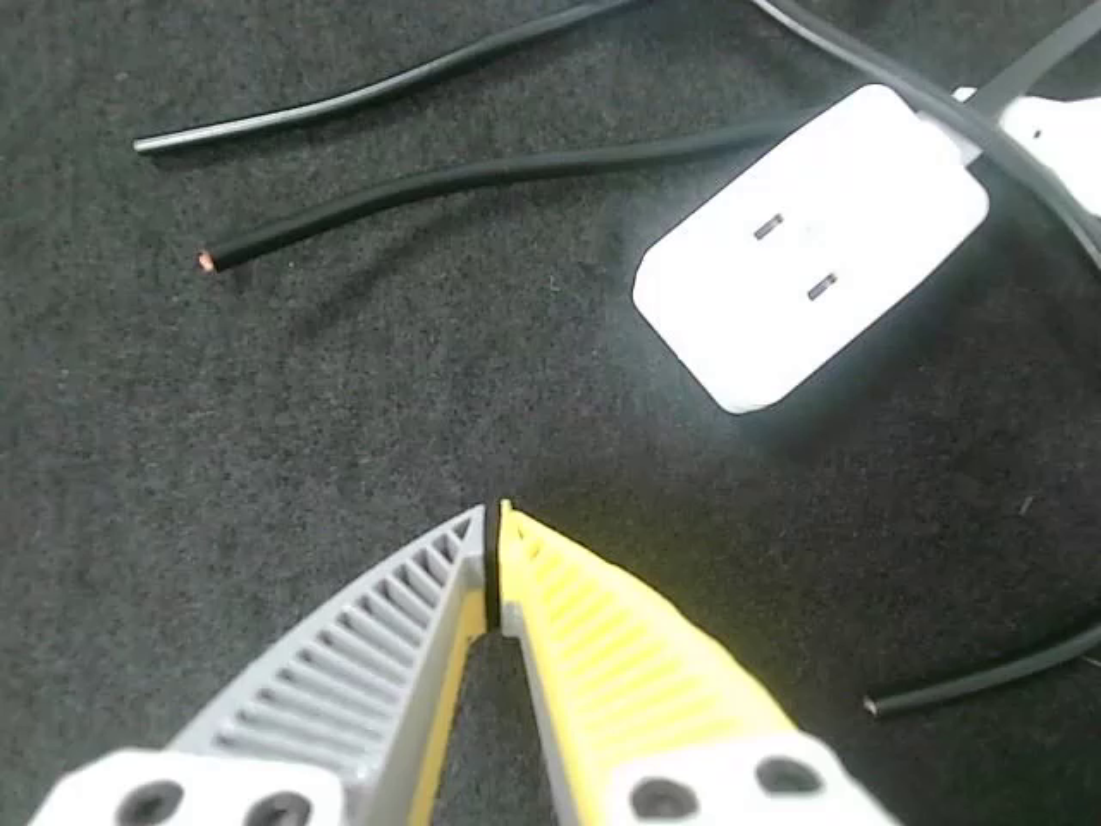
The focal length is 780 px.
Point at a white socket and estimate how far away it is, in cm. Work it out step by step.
Location: (809, 252)
Endpoints: (676, 355), (948, 133)
Span in the image = √((948 − 676)² + (355 − 133)²) = 351 px
Real span ≈ 5.5 cm
Distance = focal length × real span ÷ span in the image = 780 × 5.5 ÷ 351 = 12.2 cm
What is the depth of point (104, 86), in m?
0.144
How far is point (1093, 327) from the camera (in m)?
0.134
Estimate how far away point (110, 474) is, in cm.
13.8
